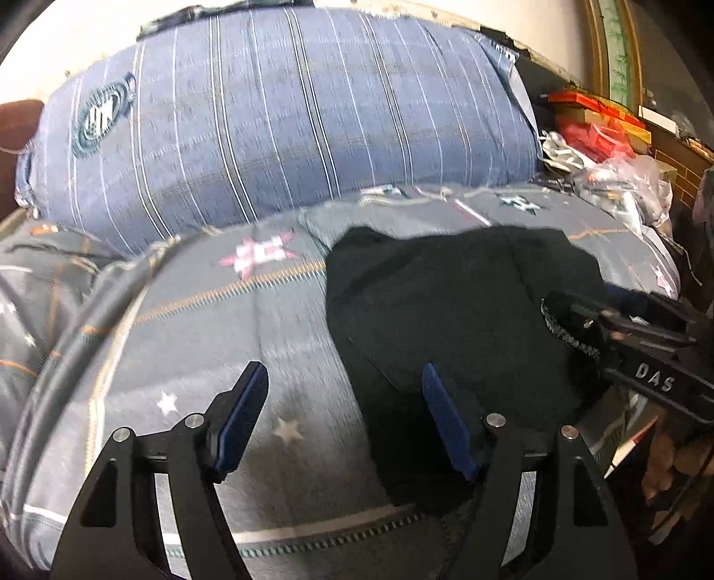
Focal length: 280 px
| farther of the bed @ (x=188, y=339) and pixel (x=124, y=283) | Pixel (x=124, y=283) |
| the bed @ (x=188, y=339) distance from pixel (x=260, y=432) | 108 mm |
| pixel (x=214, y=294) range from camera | 243 mm |
